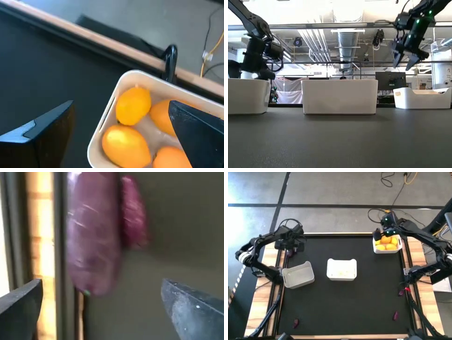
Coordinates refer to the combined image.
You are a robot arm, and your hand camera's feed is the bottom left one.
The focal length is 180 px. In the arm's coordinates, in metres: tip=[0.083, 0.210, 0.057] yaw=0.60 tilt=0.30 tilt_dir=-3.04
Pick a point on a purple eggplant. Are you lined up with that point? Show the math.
Purple eggplant: at (93, 226)
Going straight down, the gripper lands at: (110, 271)
Error right in the picture ~ -0.013 m
Error up in the picture ~ 0.036 m
Picture right, in the arm's axes = (cos(yaw), sin(yaw)) = (cos(0.60), sin(0.60)) = (0.825, 0.565)
Picture up, in the arm's axes = (-sin(yaw), cos(yaw)) = (-0.565, 0.825)
Move = error right * picture right + error up * picture up = -0.013 * (0.825, 0.565) + 0.036 * (-0.565, 0.825) = (-0.031, 0.022) m
Goal = tip + move = (0.083, 0.210) + (-0.031, 0.022) = (0.052, 0.232) m
Distance to move = sqrt((-0.031)**2 + 0.022**2) = 0.038 m
Lined up (within 0.02 m)? 0.038 >= 0.02, so no
